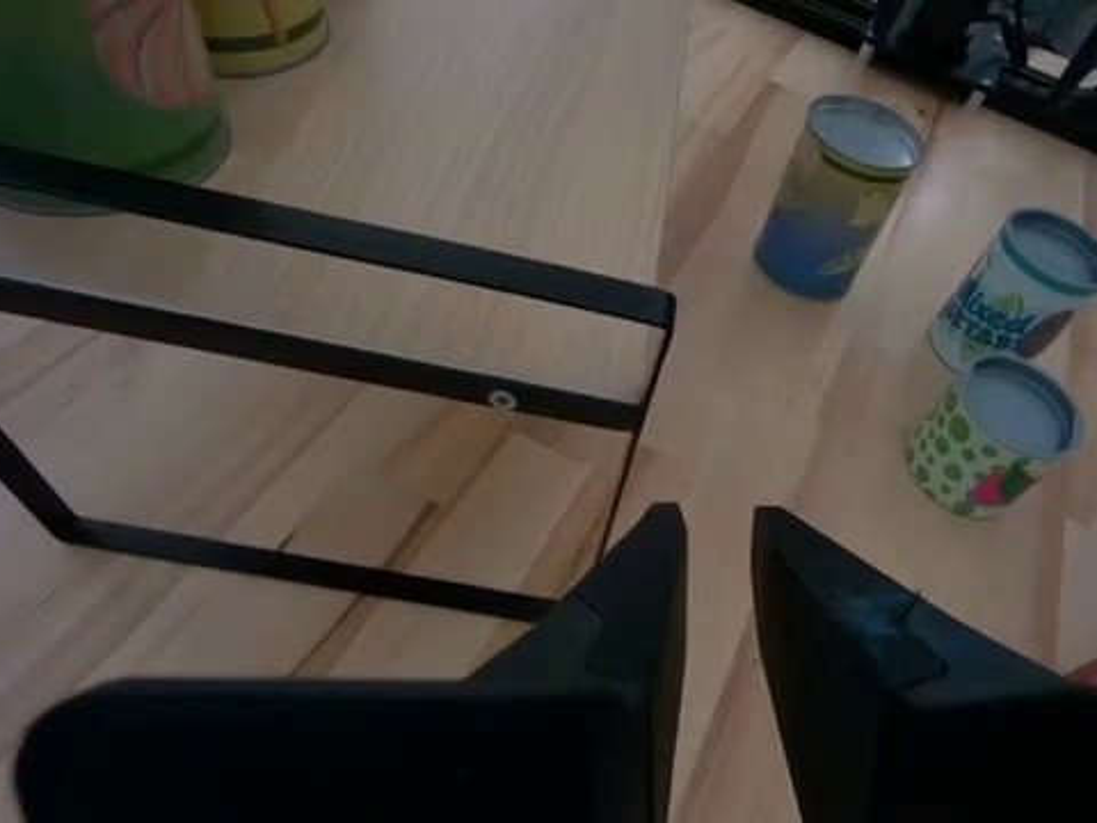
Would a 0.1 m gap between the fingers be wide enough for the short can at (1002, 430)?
yes
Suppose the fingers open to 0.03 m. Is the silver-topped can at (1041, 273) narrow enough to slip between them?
no
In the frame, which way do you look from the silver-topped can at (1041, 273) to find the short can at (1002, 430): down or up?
down
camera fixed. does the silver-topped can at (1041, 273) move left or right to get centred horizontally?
left
